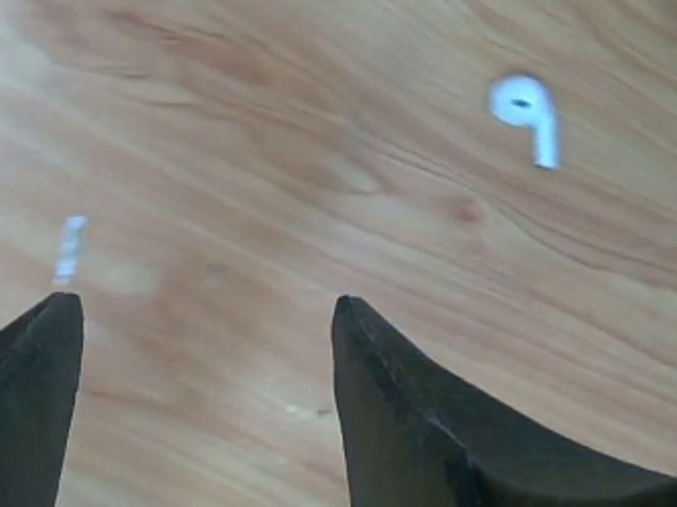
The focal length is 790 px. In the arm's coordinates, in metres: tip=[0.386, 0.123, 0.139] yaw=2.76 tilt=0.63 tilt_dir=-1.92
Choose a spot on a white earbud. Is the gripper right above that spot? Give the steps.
White earbud: at (517, 98)
Where the gripper would land: (225, 190)
Offset right in the image: about 0.094 m
Offset up in the image: about 0.032 m
Image right, in the arm's axes = (cos(yaw), sin(yaw)) = (cos(2.76), sin(2.76)) = (-0.928, 0.372)
Image up, in the arm's axes = (-sin(yaw), cos(yaw)) = (-0.372, -0.928)
Move = offset right * image right + offset up * image up = 0.094 * (-0.928, 0.372) + 0.032 * (-0.372, -0.928) = (-0.099, 0.005) m
New position = tip + move = (0.386, 0.123) + (-0.099, 0.005) = (0.287, 0.128) m
Length of the move = sqrt((-0.099)^2 + 0.005^2) = 0.099 m
Lined up (within 0.02 m)? 0.099 >= 0.02, so no
